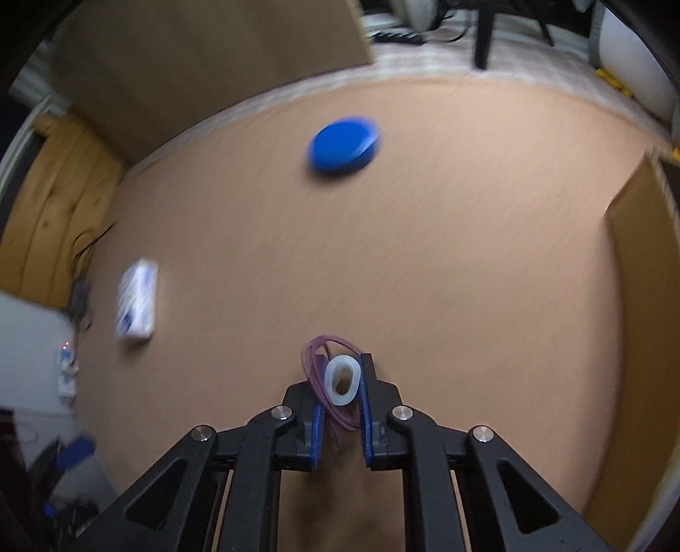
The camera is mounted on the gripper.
**Question:** Estimate depth: the spot @ column 424, row 255. Tell me briefly.
**Answer:** I'd estimate 136 millimetres.

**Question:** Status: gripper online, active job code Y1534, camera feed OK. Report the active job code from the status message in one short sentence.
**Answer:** The active job code is Y1534.

**Question:** what depth is point column 427, row 220 at
Tell me briefly.
**Answer:** Around 141 millimetres.

**Question:** Checking: how far is the spot @ column 424, row 255 from point column 269, row 317? Tell me briefly.
**Answer:** Somewhere around 101 millimetres.

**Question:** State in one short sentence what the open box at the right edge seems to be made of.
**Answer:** It seems to be made of cardboard.

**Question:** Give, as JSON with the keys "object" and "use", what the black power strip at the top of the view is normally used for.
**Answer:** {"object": "black power strip", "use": "supplying electricity to several plugged-in devices"}

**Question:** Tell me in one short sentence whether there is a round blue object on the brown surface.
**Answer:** Yes, there is a round blue object on the brown surface.

